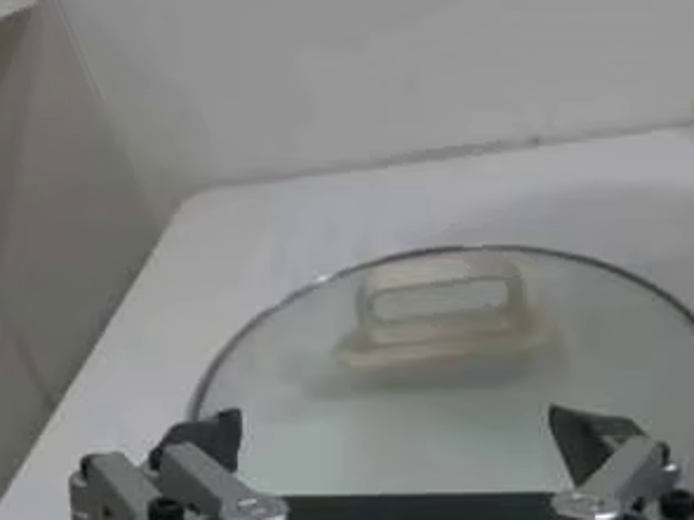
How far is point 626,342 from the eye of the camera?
425mm

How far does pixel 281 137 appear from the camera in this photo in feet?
2.409

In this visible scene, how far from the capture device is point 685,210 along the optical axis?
0.550 metres

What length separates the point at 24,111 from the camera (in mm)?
746

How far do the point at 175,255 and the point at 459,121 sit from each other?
28.7cm

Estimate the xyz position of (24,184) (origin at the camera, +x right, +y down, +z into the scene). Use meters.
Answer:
(-0.324, -0.076, 0.779)

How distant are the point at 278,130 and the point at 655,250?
0.367 meters

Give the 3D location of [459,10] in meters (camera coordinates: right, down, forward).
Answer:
(0.099, -0.217, 0.667)

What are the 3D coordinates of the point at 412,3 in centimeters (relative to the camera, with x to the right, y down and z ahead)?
(5.8, -22.4, 66.9)

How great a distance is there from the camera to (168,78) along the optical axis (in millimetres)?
719

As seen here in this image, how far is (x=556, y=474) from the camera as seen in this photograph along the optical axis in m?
0.352

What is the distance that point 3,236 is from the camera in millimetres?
806

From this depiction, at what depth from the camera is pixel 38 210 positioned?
791 millimetres

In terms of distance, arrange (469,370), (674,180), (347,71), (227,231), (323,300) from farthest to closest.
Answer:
(347,71) → (227,231) → (674,180) → (323,300) → (469,370)

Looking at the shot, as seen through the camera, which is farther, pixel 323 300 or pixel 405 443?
pixel 323 300

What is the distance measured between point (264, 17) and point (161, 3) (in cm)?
9.5

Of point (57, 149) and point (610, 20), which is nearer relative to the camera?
point (610, 20)

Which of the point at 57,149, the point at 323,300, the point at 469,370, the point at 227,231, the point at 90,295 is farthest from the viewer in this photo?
the point at 90,295

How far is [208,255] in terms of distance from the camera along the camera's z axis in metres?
0.613

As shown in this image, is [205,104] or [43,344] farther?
[43,344]

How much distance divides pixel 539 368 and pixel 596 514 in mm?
279

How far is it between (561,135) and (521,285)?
35.7 centimetres

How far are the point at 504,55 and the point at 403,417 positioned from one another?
39.9 centimetres
